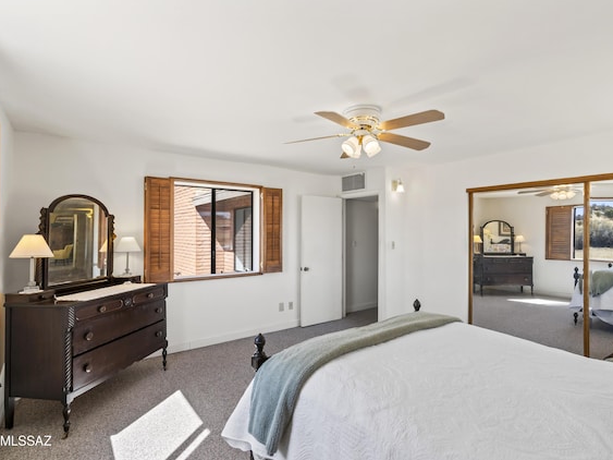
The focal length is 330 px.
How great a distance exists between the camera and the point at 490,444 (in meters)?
1.18

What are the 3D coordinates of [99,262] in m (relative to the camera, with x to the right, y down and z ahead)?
(-2.03, 0.31, 3.24)

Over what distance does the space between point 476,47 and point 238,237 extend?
3.77 meters

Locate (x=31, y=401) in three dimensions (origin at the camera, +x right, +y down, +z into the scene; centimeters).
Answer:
(-233, 145, 280)

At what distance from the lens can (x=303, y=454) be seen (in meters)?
1.53

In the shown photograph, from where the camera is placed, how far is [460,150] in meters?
3.71

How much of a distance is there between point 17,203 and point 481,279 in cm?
495

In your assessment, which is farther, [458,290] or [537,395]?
[458,290]

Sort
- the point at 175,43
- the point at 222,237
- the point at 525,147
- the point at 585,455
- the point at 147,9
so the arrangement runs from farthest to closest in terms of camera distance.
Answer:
1. the point at 222,237
2. the point at 525,147
3. the point at 175,43
4. the point at 147,9
5. the point at 585,455

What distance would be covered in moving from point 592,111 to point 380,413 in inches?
110

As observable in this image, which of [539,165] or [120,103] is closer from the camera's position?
[120,103]

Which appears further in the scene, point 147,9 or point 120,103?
point 120,103

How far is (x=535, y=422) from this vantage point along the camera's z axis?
132cm

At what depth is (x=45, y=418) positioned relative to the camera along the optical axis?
2.53 m

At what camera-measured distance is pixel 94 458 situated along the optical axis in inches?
81.9

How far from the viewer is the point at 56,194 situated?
125 inches

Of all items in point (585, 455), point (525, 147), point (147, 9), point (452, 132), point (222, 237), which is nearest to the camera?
point (585, 455)

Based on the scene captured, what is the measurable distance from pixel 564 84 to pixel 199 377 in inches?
145

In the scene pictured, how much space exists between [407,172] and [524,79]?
8.76ft

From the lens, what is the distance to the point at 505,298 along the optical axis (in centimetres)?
390

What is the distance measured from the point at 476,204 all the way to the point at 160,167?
149 inches

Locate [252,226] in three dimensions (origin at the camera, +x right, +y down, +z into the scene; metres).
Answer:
(-0.78, -0.05, 4.73)

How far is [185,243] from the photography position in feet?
15.4
